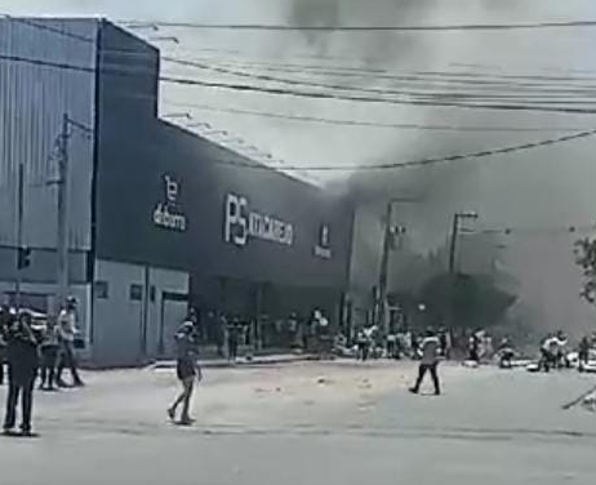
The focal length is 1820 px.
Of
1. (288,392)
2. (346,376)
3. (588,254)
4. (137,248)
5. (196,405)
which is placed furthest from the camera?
(588,254)

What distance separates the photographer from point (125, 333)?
61657mm

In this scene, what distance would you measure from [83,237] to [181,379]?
31.0m

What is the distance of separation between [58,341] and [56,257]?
19.9 metres

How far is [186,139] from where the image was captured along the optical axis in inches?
2653

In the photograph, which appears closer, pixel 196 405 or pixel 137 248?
pixel 196 405

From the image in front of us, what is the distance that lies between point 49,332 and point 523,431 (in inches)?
565

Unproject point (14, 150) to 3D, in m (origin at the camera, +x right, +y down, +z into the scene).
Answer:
(-8.89, -2.90, 57.19)

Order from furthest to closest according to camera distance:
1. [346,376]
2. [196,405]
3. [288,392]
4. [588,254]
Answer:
[588,254], [346,376], [288,392], [196,405]

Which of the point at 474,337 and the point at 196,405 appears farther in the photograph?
the point at 474,337

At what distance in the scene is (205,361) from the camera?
63.2 m

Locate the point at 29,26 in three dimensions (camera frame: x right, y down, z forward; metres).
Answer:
(-8.33, -6.69, 56.39)

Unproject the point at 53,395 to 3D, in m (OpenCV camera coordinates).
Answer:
(-4.55, 2.84, 33.91)

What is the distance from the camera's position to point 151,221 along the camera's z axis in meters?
63.1

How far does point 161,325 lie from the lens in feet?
218

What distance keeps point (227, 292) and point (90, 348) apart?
72.8 ft

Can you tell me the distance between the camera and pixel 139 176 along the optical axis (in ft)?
201

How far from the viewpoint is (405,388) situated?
4100 centimetres

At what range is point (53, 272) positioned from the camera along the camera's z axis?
5735 centimetres

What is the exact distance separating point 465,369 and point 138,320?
11.5 m

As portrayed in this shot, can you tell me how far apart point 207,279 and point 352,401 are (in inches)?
1576

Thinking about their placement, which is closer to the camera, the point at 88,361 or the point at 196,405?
the point at 196,405

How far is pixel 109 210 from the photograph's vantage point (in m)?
58.3
